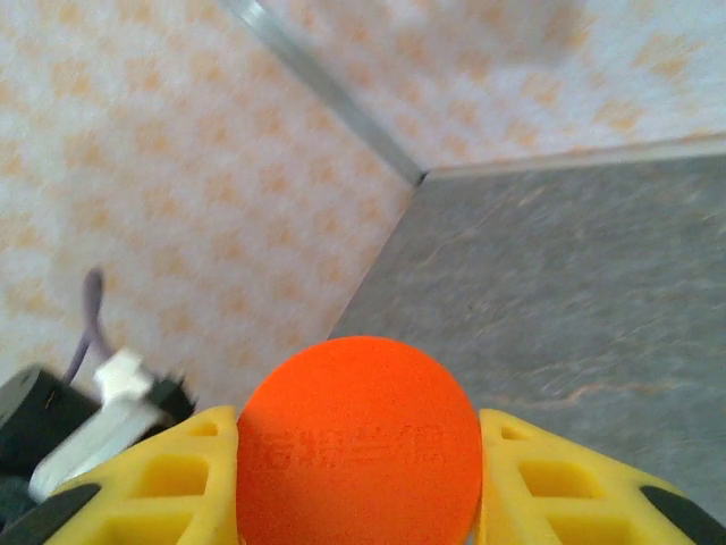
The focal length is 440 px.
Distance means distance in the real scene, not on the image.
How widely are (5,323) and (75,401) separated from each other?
0.509 m

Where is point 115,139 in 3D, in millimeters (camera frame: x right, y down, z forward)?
(-371, -190, 646)

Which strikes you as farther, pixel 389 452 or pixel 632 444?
pixel 632 444

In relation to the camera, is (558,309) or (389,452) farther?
(558,309)

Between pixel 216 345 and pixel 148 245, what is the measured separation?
0.199 meters

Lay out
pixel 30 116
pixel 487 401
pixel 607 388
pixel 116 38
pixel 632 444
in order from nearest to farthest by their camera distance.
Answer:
pixel 632 444, pixel 607 388, pixel 487 401, pixel 30 116, pixel 116 38

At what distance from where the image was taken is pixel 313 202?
816mm

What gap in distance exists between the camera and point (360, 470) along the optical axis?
72 millimetres

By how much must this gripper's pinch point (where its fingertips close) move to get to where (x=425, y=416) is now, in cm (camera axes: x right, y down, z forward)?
(1.0, -1.0, -1.7)

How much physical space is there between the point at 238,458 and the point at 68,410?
20.5cm

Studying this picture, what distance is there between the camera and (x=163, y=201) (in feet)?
2.259

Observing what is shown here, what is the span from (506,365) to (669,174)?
0.870ft

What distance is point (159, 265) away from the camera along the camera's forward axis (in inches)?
27.39

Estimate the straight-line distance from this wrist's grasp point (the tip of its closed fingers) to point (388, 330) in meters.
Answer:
0.573

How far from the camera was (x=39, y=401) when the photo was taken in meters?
0.218

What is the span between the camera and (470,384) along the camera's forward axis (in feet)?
1.632

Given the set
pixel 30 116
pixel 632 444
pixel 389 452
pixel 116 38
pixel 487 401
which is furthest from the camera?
pixel 116 38

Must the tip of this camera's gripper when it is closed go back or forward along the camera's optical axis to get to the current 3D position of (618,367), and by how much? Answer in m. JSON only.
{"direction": "forward", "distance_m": 0.297}

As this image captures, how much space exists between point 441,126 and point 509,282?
319 millimetres

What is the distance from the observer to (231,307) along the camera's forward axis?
0.761 m

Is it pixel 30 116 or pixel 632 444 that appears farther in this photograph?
pixel 30 116

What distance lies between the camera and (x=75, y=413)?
0.228 m

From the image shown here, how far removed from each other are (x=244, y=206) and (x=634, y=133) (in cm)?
57.6

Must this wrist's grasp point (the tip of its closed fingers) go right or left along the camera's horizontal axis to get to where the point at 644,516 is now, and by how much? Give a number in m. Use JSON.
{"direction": "right", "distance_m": 0.035}

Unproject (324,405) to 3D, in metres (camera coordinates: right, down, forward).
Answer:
(-0.008, 0.024, 0.079)

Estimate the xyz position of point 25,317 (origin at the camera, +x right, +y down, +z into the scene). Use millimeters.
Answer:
(-478, 68, 614)

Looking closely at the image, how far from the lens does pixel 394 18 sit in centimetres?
58.2
